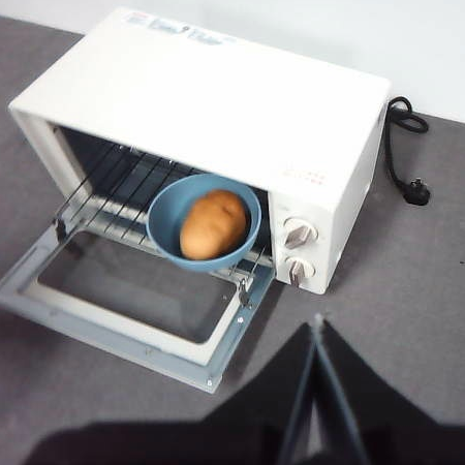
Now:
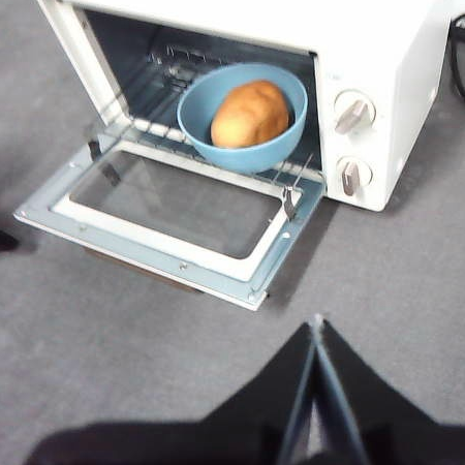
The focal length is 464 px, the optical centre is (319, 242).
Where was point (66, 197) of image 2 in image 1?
[35, 280]
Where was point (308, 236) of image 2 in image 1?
[259, 316]
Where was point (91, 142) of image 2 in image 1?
[58, 225]
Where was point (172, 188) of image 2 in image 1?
[133, 263]
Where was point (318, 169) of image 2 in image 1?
[269, 256]
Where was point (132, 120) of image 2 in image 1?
[96, 199]
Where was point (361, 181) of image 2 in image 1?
[305, 274]
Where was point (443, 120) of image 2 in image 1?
[377, 201]
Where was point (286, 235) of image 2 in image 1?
[240, 319]
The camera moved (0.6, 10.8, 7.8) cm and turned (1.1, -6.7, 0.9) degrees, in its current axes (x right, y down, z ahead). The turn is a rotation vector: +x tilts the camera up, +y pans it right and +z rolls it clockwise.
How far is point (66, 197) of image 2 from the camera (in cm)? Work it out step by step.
Same point in image 1: (35, 280)
Lens distortion: small
Corrected for the turn = (35, 280) rotated by (-1.1, 6.7, -0.9) degrees = (105, 290)
Disparity in y = 290 - 197 = 93 px
Pixels from centre = 290 - 242 = 48 px
Depth = (focal length * move down - pixels from centre * move ahead) / disparity = (464 * 10.8 - 48 * 7.8) / 93 = (5011.2 - 374.4) / 93 = 4636.8 / 93 = 49.9 cm
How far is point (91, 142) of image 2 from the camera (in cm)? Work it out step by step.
Same point in image 1: (58, 225)
Lens distortion: small
Corrected for the turn = (58, 225) rotated by (-1.1, 6.7, -0.9) degrees = (125, 238)
Disparity in y = 238 - 142 = 96 px
Pixels from centre = 238 - 242 = -4 px
Depth = (focal length * move down - pixels from centre * move ahead) / disparity = (464 * 10.8 - (-4) * 7.8) / 96 = (5011.2 - (-31.2)) / 96 = 5042.4 / 96 = 52.5 cm
